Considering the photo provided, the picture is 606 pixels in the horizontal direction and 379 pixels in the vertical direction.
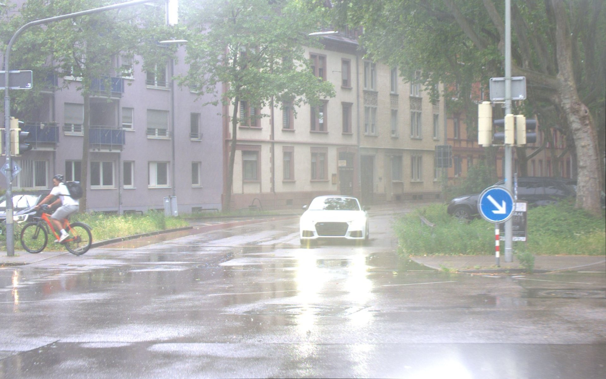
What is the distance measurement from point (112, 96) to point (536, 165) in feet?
129

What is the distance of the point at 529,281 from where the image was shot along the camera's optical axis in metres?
19.2

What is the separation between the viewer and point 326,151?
73.9m

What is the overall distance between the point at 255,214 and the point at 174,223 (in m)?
22.0

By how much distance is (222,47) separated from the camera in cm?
5565

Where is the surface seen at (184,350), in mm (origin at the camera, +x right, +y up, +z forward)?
(-1043, -1458, 9643)

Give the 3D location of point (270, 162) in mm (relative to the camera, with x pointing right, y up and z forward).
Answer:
(-1944, 1444, 67964)

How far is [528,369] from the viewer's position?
1904 cm

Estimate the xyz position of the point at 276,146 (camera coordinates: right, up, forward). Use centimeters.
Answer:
(-156, 249, 6854)

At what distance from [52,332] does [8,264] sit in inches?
64.5

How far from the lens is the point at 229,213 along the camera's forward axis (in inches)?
2287

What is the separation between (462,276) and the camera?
19512 millimetres

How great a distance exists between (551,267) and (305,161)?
52762 mm

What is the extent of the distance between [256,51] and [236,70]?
182 centimetres

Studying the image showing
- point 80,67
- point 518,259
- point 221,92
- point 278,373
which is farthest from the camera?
point 221,92

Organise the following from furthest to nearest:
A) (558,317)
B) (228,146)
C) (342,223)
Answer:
(228,146)
(342,223)
(558,317)

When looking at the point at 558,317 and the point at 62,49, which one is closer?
the point at 558,317

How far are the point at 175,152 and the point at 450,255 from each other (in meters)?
37.8

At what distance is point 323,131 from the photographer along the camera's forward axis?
7356cm

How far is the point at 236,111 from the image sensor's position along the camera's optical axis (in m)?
65.1

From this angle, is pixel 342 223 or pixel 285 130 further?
pixel 285 130

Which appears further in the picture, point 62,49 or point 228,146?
point 228,146

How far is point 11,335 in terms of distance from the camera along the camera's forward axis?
21.7m
